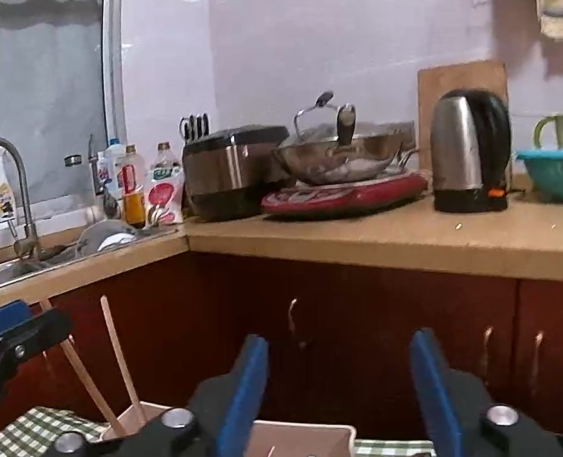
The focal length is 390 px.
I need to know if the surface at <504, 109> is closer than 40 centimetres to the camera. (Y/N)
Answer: N
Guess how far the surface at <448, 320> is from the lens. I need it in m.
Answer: 0.488
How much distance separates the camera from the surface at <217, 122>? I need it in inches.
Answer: 64.4
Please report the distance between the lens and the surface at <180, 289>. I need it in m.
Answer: 0.891
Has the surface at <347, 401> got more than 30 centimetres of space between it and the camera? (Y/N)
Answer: Y
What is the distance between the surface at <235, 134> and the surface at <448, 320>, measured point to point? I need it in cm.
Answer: 69.7
